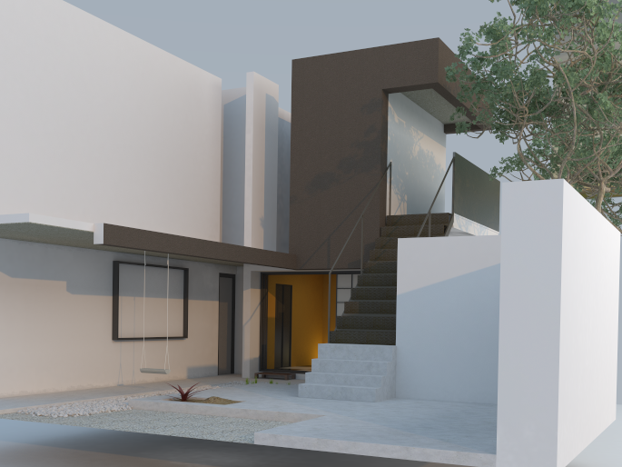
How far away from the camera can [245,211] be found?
50.6ft

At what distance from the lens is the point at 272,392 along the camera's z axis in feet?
38.3

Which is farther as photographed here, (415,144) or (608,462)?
(415,144)

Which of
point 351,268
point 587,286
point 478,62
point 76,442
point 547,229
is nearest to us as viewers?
point 547,229

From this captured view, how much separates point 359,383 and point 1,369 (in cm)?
491

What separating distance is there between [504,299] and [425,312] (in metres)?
4.51

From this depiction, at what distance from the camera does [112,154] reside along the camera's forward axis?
43.1 feet

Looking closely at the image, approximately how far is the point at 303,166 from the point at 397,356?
184 inches

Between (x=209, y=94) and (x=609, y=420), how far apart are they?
9.70 meters

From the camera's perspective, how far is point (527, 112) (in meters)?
11.8

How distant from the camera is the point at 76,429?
41.4 ft

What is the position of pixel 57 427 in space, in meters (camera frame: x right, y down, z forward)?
(-4.15, 3.15, 12.79)

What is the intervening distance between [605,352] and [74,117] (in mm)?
8291

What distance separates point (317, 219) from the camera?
47.2ft

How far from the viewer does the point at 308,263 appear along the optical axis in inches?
566

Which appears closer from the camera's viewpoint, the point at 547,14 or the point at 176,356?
the point at 547,14

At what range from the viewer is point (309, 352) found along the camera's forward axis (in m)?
17.3

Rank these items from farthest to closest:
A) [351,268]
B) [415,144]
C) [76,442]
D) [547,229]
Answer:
[415,144] → [351,268] → [76,442] → [547,229]

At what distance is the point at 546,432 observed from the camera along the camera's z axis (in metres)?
6.32

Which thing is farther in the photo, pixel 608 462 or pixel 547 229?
pixel 608 462

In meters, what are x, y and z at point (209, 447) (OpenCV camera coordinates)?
(-1.44, 3.01, 11.07)

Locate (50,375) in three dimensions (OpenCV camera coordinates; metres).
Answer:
(-3.84, 2.08, 11.61)

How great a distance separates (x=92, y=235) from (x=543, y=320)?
6.22 m
